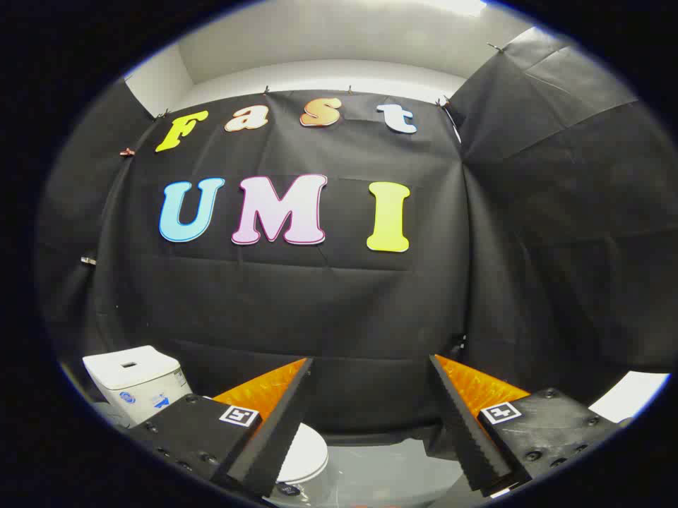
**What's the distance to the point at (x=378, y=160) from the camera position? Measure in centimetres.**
Around 93.4 cm.

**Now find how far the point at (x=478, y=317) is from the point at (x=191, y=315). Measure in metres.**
Around 1.080 m.

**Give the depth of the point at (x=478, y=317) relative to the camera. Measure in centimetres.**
Around 68.1 cm.

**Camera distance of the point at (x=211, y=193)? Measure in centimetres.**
Around 89.3 cm.

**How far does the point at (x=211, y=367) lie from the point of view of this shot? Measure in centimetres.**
Around 69.7 cm.

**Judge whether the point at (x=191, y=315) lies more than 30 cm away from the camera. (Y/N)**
Y.

